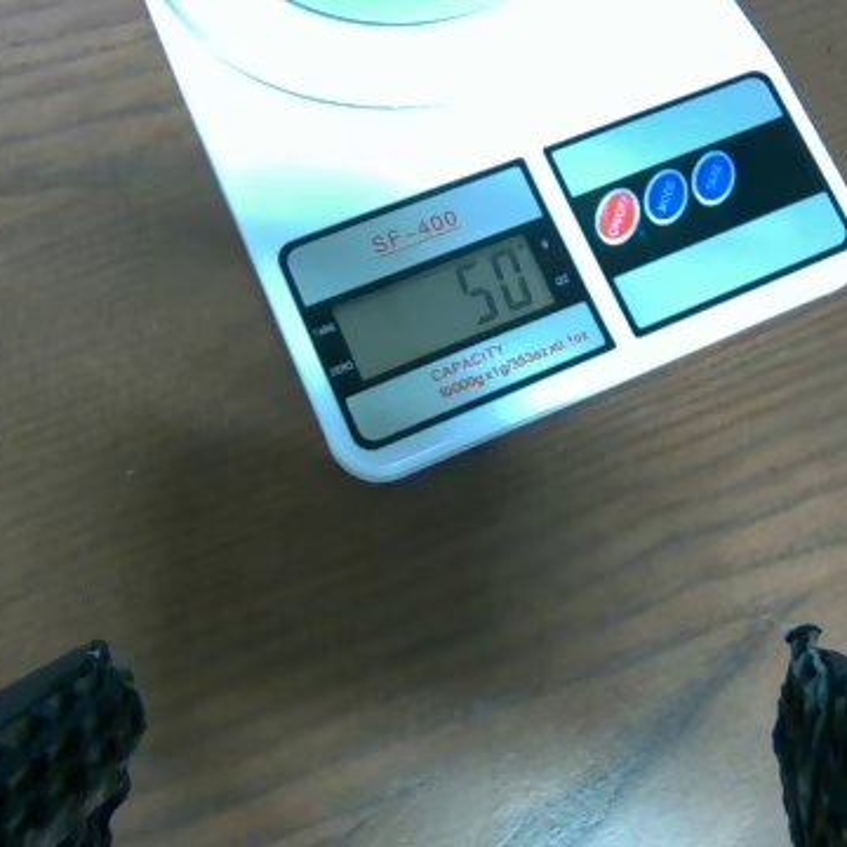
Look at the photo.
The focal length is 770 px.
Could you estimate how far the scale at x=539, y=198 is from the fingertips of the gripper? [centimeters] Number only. 13.8
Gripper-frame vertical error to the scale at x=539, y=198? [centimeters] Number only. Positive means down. -3.8
